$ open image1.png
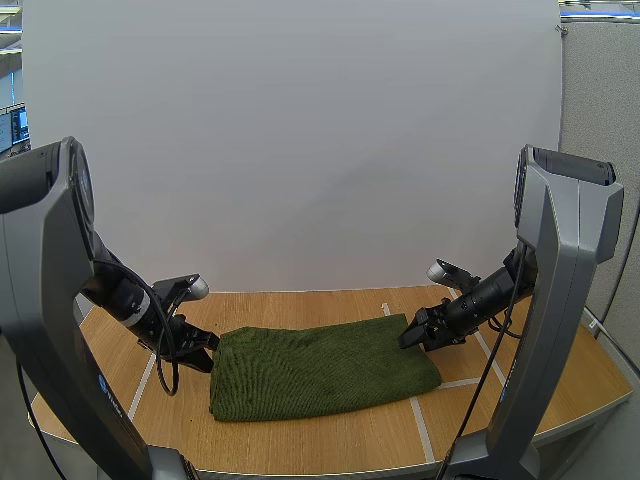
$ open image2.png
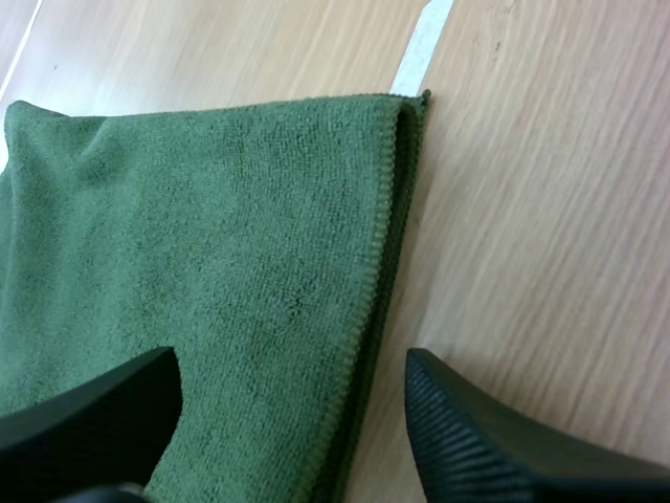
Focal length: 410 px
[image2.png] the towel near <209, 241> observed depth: 171 mm
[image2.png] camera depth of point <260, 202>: 159 mm
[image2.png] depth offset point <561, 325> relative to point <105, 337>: -85 mm
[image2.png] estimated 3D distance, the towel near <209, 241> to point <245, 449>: 83 mm
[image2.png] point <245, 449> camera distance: 138 mm
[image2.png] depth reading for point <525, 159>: 123 mm
